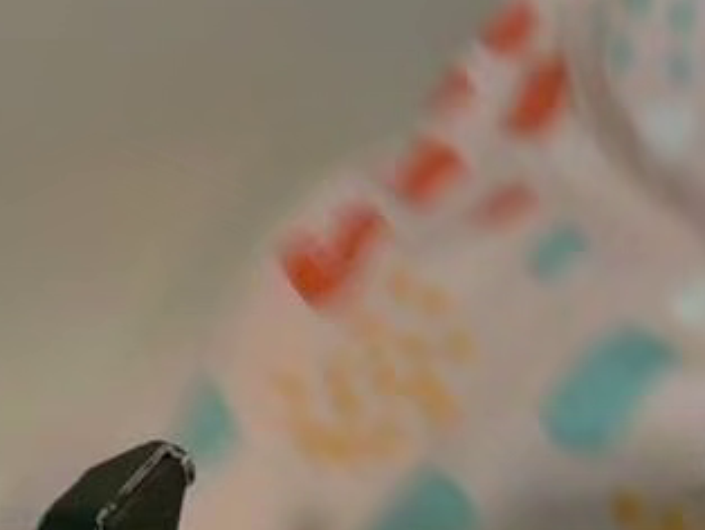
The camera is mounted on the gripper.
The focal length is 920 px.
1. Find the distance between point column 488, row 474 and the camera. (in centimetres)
14.8 cm.
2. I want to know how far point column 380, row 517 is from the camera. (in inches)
6.0 in.
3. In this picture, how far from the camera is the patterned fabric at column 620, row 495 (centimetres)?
13.5 cm.
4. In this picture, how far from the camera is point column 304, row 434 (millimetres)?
170 mm.
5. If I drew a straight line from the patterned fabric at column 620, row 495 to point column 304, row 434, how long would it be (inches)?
2.4 in.
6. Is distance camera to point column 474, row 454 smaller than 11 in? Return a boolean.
True
